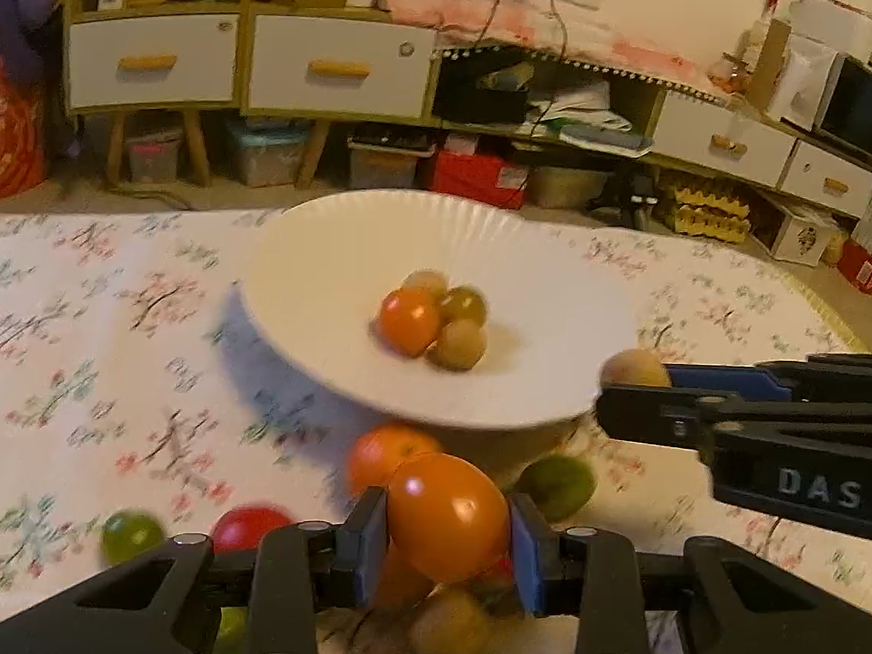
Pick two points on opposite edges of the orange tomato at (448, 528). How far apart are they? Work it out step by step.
Actual span ≈ 3.3 cm
Edge pixels: (448, 455), (448, 582)
Apparent span = 582 − 455 = 127 px
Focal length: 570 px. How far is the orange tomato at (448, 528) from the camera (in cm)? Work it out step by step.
Depth = focal length × actual span / apparent span = 570 × 3.3 / 127 = 14.8 cm
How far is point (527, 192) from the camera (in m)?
1.31
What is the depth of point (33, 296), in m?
0.28
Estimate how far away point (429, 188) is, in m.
1.23
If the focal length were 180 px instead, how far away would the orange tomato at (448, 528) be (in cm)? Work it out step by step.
Depth = focal length × actual span / apparent span = 180 × 3.3 / 127 = 4.7 cm
